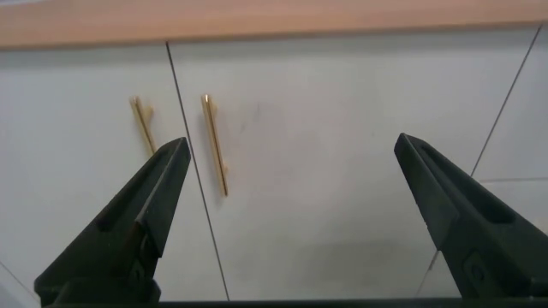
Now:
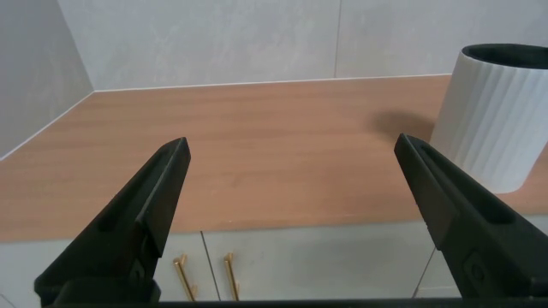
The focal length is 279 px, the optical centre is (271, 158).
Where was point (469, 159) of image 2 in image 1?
out of view
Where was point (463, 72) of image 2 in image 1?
out of view
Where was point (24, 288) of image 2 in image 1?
out of view
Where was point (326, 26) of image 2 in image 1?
out of view
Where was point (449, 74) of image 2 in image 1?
out of view
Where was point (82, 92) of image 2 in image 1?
out of view
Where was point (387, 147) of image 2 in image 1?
out of view
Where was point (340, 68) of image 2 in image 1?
out of view
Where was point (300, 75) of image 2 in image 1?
out of view
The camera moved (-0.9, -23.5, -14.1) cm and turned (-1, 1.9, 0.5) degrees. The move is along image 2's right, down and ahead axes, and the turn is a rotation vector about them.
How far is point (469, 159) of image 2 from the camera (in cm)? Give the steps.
Same point in image 1: out of view, so can't triangulate
Estimated depth ≈ 41.4 cm
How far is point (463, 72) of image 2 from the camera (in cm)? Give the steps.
Same point in image 1: out of view, so can't triangulate
Estimated depth ≈ 38.9 cm
